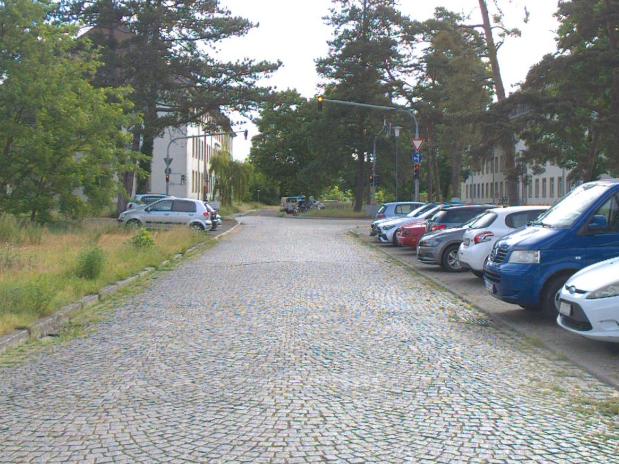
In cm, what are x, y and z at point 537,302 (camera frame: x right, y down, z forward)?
(309, 91, 1164)

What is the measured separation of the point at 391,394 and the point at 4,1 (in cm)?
2973

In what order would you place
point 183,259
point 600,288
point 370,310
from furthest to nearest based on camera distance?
point 183,259
point 370,310
point 600,288

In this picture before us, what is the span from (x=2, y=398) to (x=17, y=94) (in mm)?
25667

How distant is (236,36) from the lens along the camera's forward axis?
56.6m

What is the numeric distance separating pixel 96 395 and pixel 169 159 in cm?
6803

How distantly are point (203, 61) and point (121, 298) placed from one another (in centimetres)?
4301

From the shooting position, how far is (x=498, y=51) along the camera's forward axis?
51.2 meters

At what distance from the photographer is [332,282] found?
16233 millimetres

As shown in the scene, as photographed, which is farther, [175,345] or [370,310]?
[370,310]

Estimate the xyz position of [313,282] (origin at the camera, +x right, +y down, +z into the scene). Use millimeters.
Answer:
(72, 885, 15707)

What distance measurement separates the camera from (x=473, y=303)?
14.0 m

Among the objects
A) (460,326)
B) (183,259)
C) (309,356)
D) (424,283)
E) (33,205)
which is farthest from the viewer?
(33,205)

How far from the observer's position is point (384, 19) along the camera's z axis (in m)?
74.6

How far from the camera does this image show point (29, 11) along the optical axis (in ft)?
104

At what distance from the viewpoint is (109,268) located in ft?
54.0

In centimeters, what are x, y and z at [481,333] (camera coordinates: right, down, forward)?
(215, 121, 1077)

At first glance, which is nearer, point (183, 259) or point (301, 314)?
point (301, 314)

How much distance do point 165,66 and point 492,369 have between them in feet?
150

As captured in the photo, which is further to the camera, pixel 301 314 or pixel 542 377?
pixel 301 314

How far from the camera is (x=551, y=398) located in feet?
24.0

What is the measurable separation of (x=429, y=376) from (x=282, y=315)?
3.95 metres

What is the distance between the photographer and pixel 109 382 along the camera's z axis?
24.4 ft
